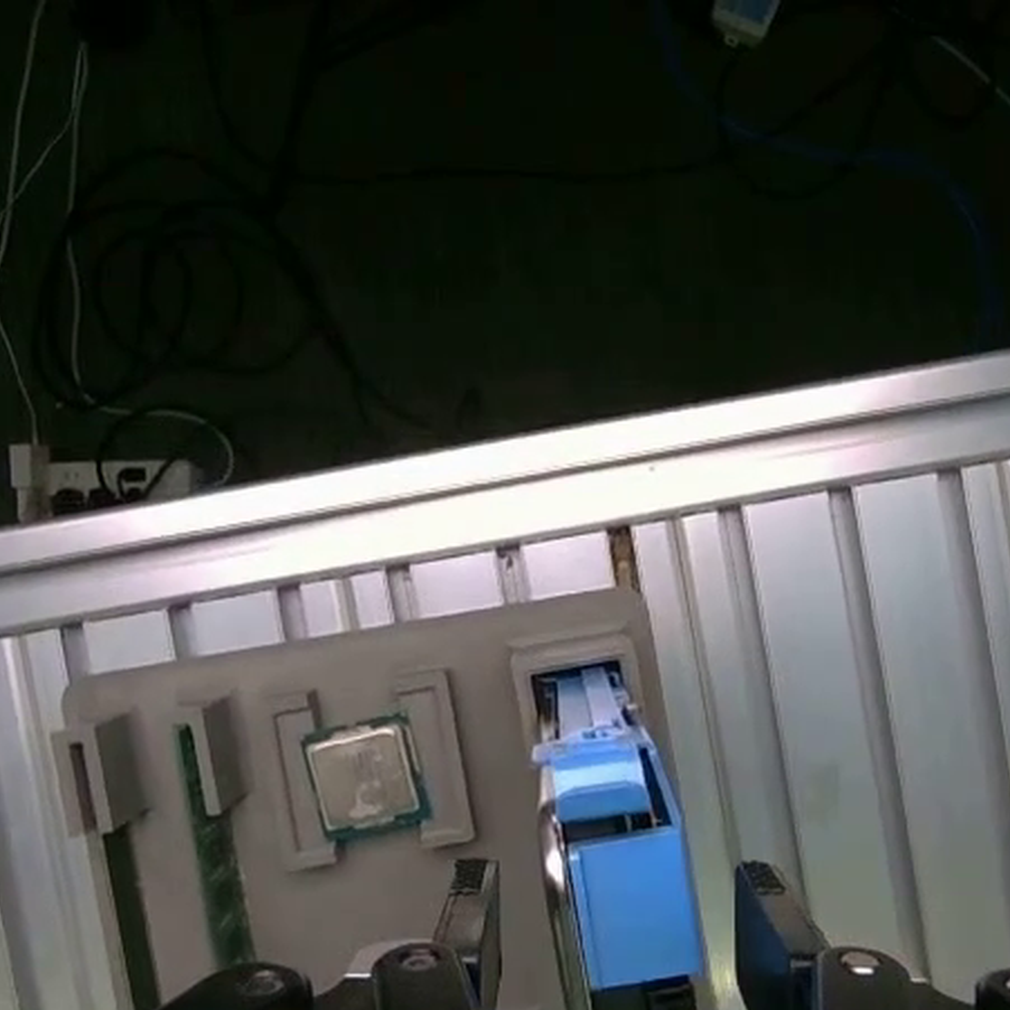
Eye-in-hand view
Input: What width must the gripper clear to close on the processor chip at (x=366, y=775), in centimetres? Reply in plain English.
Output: The processor chip at (x=366, y=775) is approximately 3.7 centimetres in width.
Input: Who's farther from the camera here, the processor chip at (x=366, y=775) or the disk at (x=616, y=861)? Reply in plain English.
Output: Seen from the camera, of the processor chip at (x=366, y=775) and the disk at (x=616, y=861) the further one is the processor chip.
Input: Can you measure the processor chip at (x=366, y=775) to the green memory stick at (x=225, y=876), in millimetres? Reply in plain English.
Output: A string stretched from the processor chip at (x=366, y=775) to the green memory stick at (x=225, y=876) would measure 58 millimetres.
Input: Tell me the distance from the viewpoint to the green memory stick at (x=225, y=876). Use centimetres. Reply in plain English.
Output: The camera sees the green memory stick at (x=225, y=876) at a depth of 29.5 centimetres.
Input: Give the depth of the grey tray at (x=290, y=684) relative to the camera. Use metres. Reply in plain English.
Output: The estimated depth of the grey tray at (x=290, y=684) from the camera is 0.306 metres.
